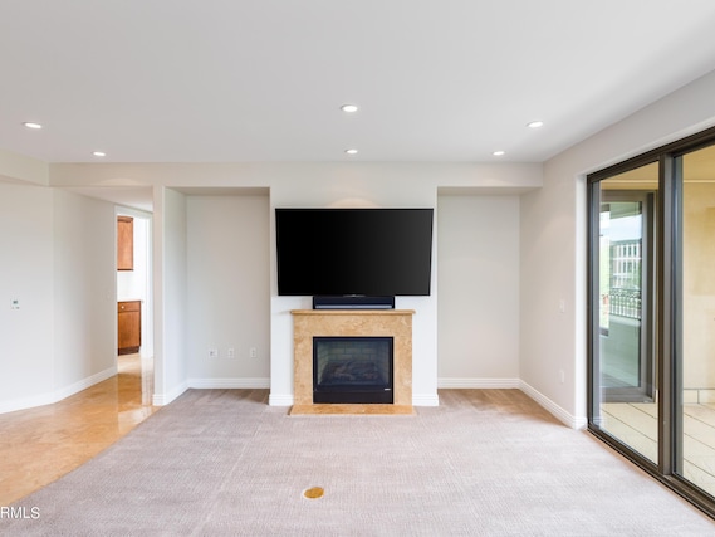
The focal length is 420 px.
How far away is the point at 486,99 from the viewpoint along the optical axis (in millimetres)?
2758

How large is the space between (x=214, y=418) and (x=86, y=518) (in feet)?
5.28

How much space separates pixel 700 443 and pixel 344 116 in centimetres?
323

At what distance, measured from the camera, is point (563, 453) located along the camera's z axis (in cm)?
328

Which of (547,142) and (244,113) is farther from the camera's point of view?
(547,142)

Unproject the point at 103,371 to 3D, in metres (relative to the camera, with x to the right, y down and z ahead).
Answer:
(-3.28, 1.33, 5.32)

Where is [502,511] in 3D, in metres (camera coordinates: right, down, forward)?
(0.87, 1.46, 2.51)

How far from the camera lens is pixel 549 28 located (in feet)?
6.26

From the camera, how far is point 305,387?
4.36 meters

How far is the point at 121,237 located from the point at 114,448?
452 centimetres

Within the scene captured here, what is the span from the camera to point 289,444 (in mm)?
3413

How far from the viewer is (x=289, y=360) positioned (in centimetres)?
441

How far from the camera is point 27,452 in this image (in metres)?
3.25

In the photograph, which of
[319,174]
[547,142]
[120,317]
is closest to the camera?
[547,142]

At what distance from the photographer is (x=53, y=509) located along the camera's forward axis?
8.13ft

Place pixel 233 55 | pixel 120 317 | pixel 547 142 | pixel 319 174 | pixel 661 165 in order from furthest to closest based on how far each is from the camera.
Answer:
1. pixel 120 317
2. pixel 319 174
3. pixel 547 142
4. pixel 661 165
5. pixel 233 55

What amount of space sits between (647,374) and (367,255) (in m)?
2.55

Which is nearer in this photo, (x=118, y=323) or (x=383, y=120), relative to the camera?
(x=383, y=120)

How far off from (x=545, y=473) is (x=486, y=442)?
0.58 m

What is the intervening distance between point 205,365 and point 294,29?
4.10 meters

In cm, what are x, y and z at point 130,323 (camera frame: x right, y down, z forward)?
(-379, 92, 687)

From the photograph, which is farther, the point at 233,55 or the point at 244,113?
the point at 244,113

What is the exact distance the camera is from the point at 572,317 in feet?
12.5
